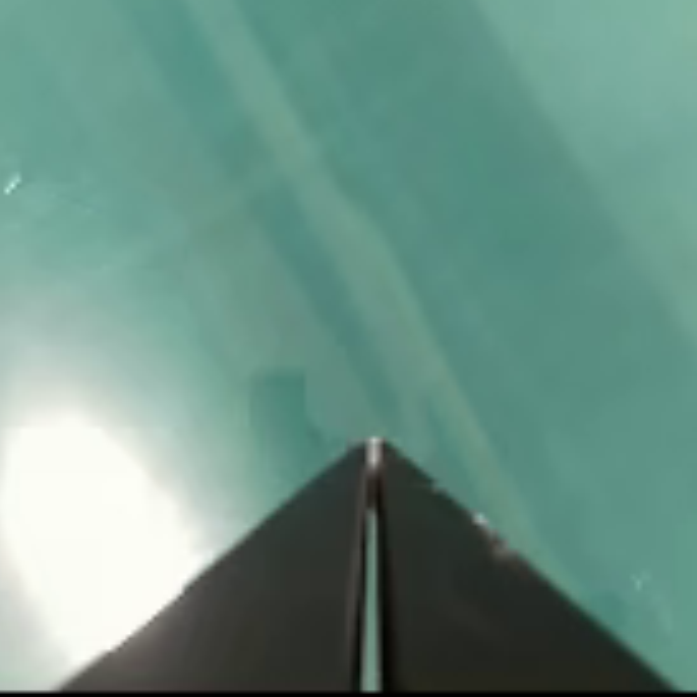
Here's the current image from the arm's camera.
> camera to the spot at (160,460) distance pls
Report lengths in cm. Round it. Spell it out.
Forty-five centimetres
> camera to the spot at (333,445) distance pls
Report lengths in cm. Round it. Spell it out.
Forty-six centimetres
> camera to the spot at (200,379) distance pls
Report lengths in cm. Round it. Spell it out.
Forty-six centimetres
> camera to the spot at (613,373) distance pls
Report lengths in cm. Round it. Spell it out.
Forty-six centimetres
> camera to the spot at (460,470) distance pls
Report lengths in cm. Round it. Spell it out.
Forty-six centimetres
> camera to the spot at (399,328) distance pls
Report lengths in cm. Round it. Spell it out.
Forty-six centimetres
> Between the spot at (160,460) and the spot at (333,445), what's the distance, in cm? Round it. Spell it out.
Six centimetres
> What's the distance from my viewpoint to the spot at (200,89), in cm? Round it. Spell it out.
Forty-seven centimetres
